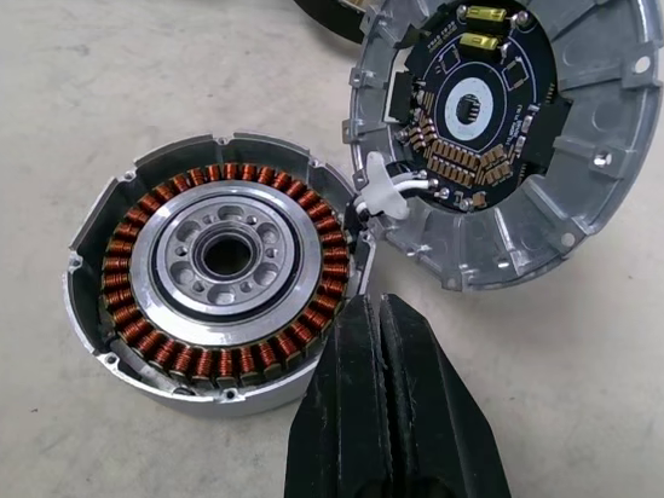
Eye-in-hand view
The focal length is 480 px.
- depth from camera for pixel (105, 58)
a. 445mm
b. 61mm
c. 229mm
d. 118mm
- c.
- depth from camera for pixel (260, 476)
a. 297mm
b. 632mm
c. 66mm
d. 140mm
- d.
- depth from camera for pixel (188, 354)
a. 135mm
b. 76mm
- a.
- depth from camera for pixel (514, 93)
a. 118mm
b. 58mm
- a.
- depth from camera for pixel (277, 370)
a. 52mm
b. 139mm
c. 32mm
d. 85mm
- b.
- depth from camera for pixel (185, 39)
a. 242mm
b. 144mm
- a.
